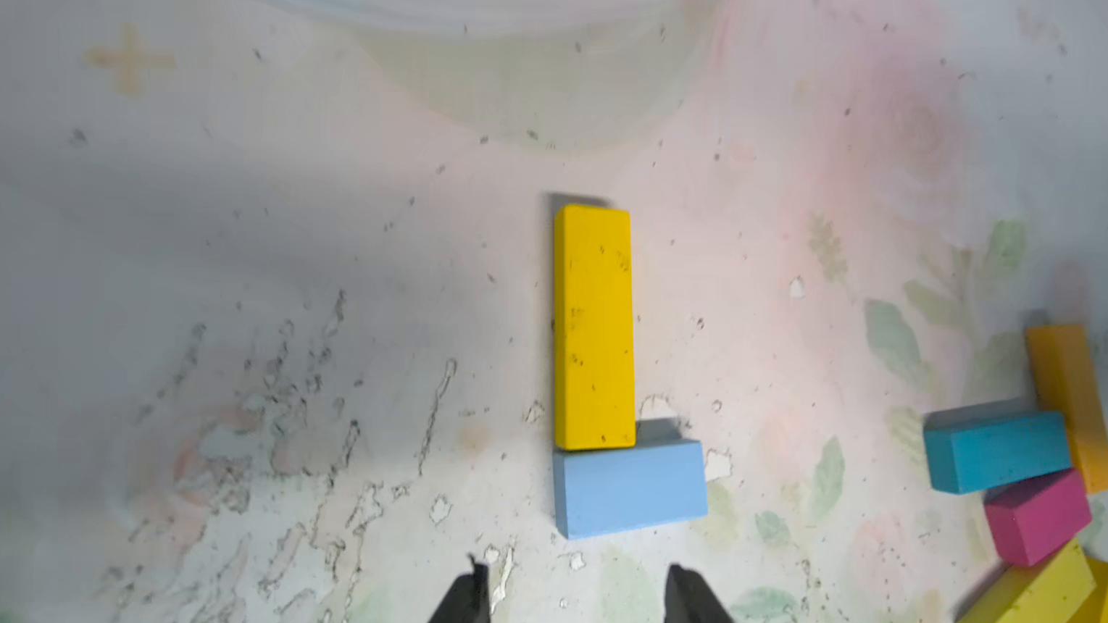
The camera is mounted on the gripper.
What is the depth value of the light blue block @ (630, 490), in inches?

Approximately 7.3 inches.

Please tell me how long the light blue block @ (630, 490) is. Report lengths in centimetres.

Somewhere around 6.1 centimetres.

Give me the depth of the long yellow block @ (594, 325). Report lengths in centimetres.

19.2 centimetres or so.

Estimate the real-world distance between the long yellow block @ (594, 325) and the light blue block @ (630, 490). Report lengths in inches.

Best guess: 2.4 inches.

